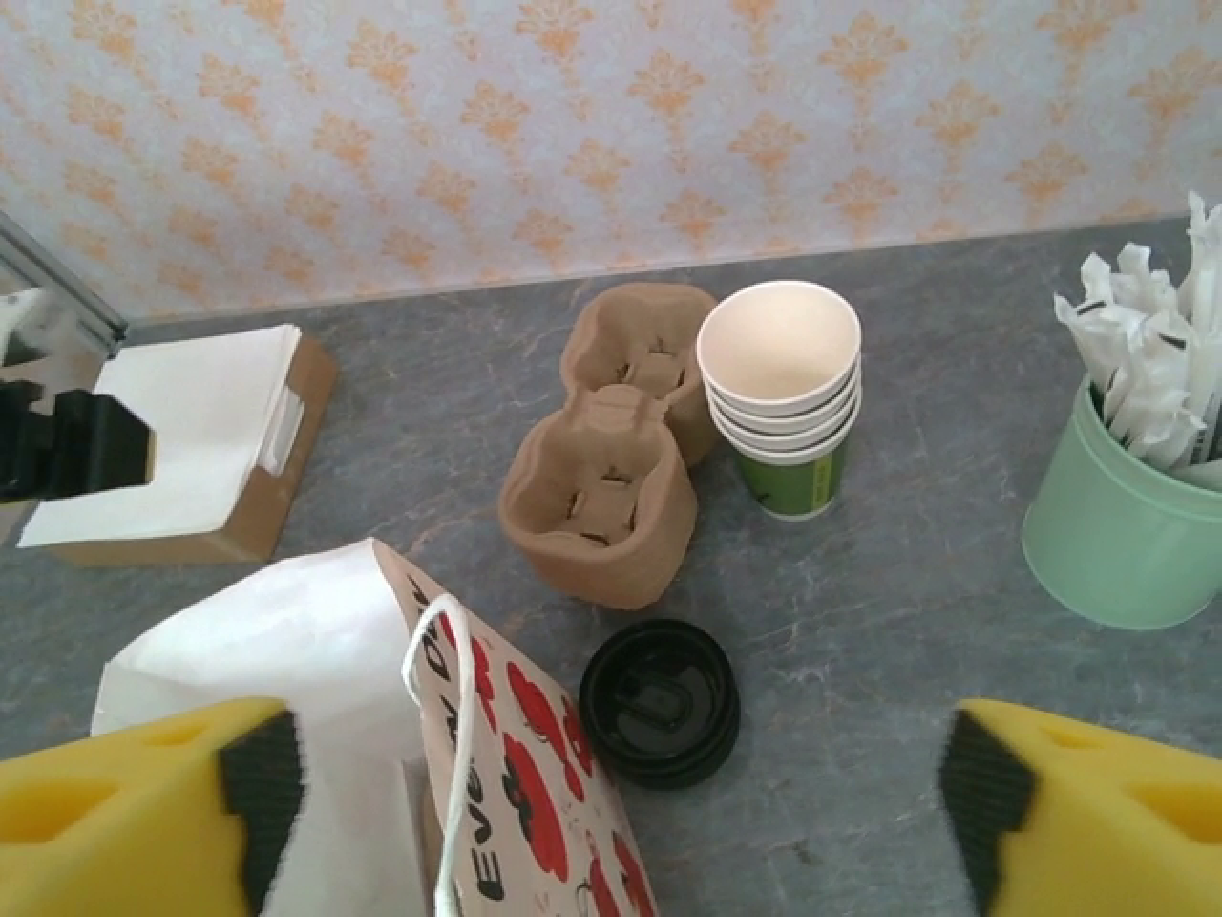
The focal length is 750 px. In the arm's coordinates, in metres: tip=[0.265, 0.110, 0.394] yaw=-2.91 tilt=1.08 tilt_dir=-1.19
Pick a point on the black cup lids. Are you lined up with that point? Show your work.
Black cup lids: at (659, 702)
Going straight down, the gripper lands at: (806, 909)
Gap right in the image: about -0.070 m
Gap up in the image: about 0.106 m
Image right, in the arm's axes = (cos(yaw), sin(yaw)) = (cos(-2.91), sin(-2.91)) = (-0.973, -0.230)
Image up, in the arm's axes = (-sin(yaw), cos(yaw)) = (0.230, -0.973)
Move = gap right * image right + gap up * image up = -0.070 * (-0.973, -0.230) + 0.106 * (0.230, -0.973) = (0.092, -0.087) m
New position = tip + move = (0.265, 0.110) + (0.092, -0.087) = (0.357, 0.023) m
Distance to move = sqrt(0.092^2 + (-0.087)^2) = 0.127 m
Lined up (within 0.02 m)? 0.127 >= 0.02, so no
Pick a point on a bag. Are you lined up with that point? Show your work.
Bag: at (545, 765)
Going straight down, the gripper lands at: (806, 909)
Gap right in the image: about -0.097 m
Gap up in the image: about 0.049 m
Image right, in the arm's axes = (cos(yaw), sin(yaw)) = (cos(-2.91), sin(-2.91)) = (-0.973, -0.230)
Image up, in the arm's axes = (-sin(yaw), cos(yaw)) = (0.230, -0.973)
Move = gap right * image right + gap up * image up = -0.097 * (-0.973, -0.230) + 0.049 * (0.230, -0.973) = (0.106, -0.025) m
New position = tip + move = (0.265, 0.110) + (0.106, -0.025) = (0.371, 0.085) m
Distance to move = sqrt(0.106^2 + (-0.025)^2) = 0.109 m
Lined up (within 0.02 m)? 0.109 >= 0.02, so no
